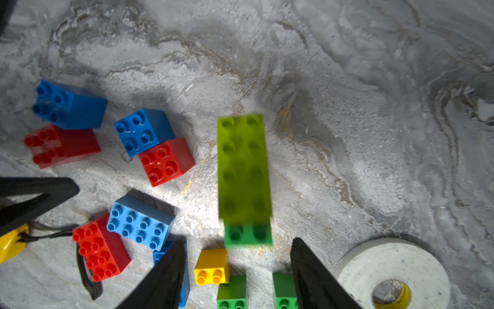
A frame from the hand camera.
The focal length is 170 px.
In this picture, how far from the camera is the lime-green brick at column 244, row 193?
10.5cm.
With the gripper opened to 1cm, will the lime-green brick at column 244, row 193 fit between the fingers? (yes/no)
No.
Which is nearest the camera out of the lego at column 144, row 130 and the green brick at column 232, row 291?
The lego.
